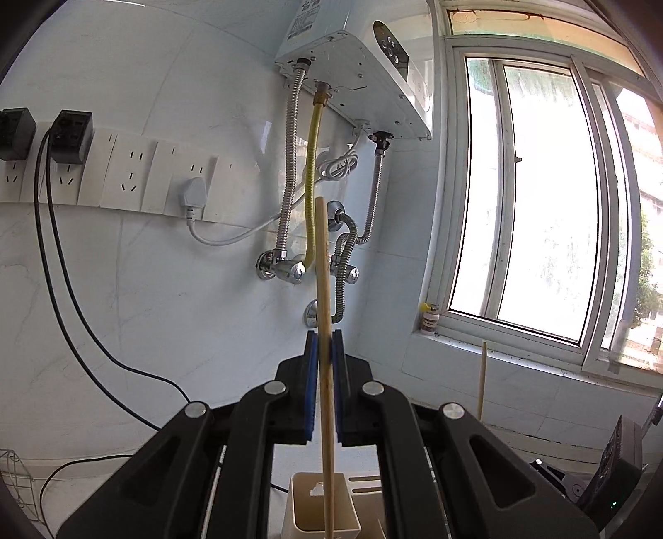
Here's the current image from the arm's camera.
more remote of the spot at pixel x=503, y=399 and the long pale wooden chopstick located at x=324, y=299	The spot at pixel x=503, y=399
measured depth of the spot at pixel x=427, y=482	38 mm
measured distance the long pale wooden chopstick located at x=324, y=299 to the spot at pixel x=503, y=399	616 mm
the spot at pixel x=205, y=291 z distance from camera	334 mm
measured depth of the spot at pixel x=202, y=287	329 mm
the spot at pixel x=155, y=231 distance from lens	258 mm
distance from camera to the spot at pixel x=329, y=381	120 mm
